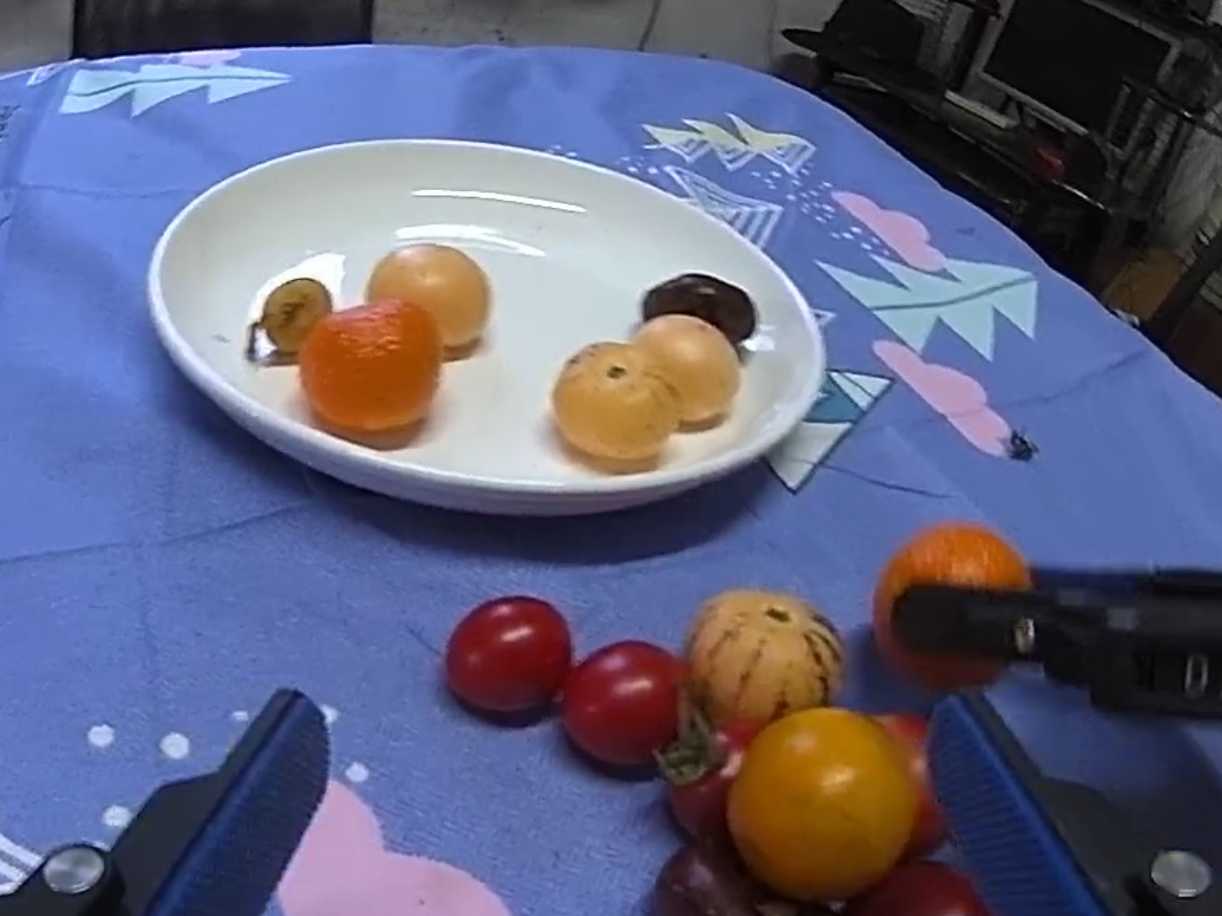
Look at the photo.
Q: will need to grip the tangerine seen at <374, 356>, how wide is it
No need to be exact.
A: 43 millimeters.
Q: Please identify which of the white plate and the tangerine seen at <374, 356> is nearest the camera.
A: The tangerine.
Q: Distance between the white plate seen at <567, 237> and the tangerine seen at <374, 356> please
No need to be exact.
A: 182 millimeters.
